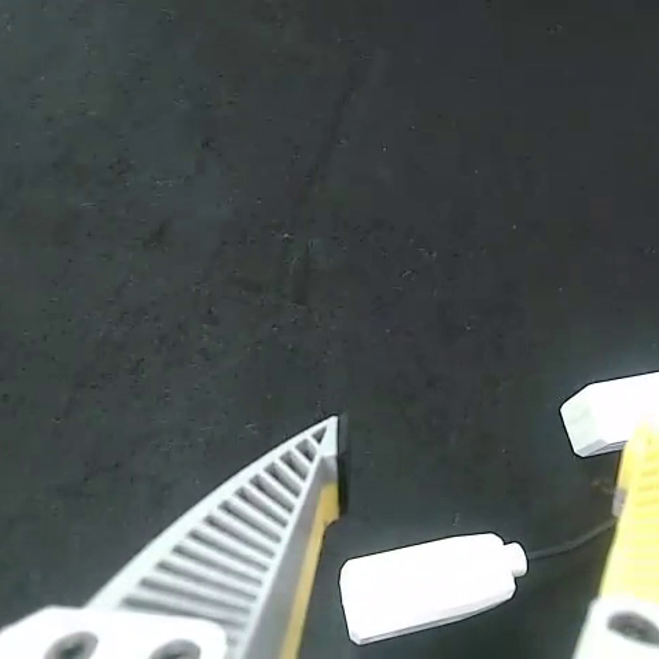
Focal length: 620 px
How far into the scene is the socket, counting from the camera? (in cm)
17.3 cm
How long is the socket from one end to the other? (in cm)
5.7 cm
